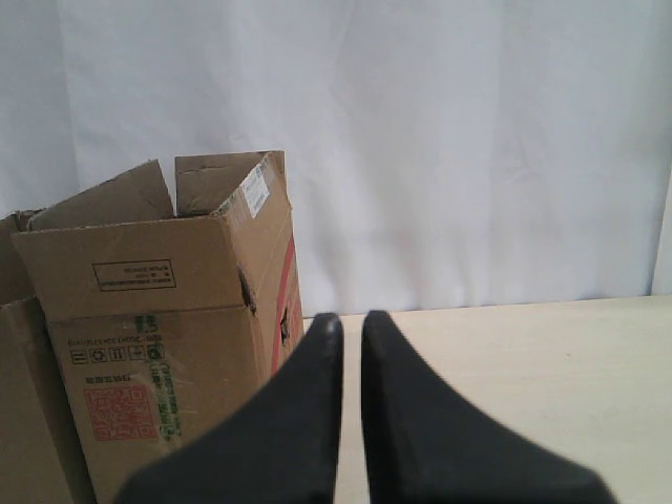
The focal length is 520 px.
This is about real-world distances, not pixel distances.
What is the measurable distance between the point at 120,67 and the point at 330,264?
0.362 metres

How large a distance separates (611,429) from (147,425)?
14.80 inches

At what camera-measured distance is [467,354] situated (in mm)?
580

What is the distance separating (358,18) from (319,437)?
59.5cm

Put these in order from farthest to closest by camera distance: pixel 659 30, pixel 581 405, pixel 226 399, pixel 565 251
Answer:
pixel 565 251 > pixel 659 30 > pixel 581 405 > pixel 226 399

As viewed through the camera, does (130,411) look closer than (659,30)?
Yes

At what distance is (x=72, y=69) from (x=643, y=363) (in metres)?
0.731

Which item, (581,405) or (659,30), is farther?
(659,30)

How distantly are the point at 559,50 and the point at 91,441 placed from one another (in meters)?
0.598

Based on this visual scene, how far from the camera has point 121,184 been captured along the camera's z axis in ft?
1.811

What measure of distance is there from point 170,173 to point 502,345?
0.453 meters

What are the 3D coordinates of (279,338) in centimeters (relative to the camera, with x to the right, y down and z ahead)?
(-4.9, 9.7, 46.6)

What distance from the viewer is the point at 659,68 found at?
58.0 cm

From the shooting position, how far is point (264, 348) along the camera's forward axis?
1.289 ft

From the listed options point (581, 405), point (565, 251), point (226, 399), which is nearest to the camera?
point (226, 399)

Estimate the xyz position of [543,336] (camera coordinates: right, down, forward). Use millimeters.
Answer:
(240, 121, 598)

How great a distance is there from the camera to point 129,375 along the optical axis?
14.98 inches

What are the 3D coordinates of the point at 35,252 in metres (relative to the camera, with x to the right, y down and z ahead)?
(-0.206, 0.015, 0.360)

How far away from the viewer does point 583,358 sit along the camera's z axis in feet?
1.783

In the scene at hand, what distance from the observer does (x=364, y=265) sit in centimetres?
69.6

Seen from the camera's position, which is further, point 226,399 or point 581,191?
point 581,191

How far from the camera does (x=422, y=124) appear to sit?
24.64 inches

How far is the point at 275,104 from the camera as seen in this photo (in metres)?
0.638
